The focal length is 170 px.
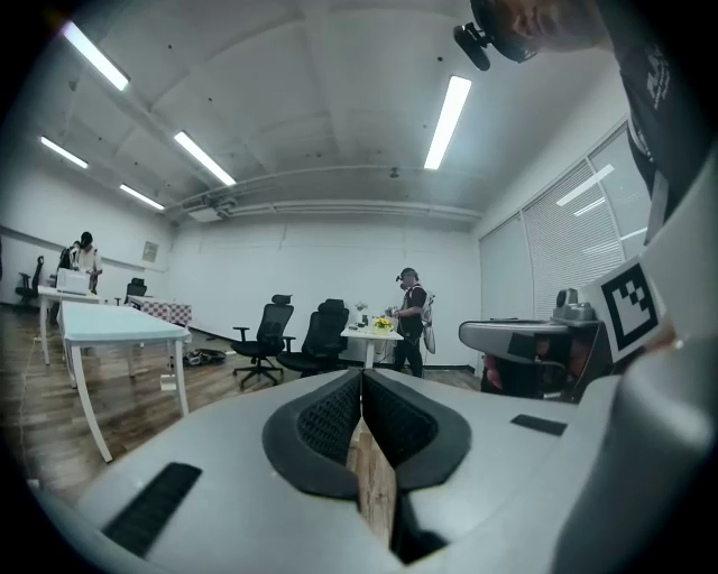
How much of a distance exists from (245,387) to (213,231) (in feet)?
14.060

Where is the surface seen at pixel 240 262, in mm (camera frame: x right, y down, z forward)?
(-2713, -546, 3427)

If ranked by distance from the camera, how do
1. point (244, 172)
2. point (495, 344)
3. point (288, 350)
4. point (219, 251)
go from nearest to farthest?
point (495, 344) < point (288, 350) < point (244, 172) < point (219, 251)

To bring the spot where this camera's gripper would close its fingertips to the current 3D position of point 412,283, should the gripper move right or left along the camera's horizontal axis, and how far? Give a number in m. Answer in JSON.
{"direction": "right", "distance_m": 0.734}

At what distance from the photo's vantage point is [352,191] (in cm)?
318.2

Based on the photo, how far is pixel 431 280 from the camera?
2940 mm

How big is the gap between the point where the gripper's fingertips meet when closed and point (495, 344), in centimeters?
11.8

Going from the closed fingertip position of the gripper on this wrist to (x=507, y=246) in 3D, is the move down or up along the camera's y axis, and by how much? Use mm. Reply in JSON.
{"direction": "up", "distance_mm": 651}

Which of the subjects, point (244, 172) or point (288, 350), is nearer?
point (288, 350)

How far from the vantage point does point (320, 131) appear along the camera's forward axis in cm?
217.3

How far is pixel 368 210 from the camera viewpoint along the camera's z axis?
9.108 feet

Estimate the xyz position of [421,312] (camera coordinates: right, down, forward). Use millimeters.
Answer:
(801, 330, 2094)

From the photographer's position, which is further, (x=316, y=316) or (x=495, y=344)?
(x=316, y=316)

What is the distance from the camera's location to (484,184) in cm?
245.4

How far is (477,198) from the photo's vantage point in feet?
8.838

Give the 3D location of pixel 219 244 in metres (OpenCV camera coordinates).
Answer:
(-3.574, -1.071, 3.573)

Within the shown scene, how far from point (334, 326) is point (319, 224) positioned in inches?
88.03

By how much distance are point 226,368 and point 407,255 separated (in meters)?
3.489

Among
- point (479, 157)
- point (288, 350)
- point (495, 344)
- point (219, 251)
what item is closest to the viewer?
point (495, 344)

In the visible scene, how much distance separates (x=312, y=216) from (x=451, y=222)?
9.430 feet

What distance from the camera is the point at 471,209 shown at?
2701 mm

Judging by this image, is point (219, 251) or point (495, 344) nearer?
point (495, 344)

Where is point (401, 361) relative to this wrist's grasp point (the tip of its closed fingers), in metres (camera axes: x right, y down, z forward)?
(0.618, 1.062, 2.251)

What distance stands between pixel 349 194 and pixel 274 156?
1.693 m

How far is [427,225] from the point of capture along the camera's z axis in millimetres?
3096

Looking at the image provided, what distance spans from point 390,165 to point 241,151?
110.77 inches

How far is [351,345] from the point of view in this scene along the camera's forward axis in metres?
2.920
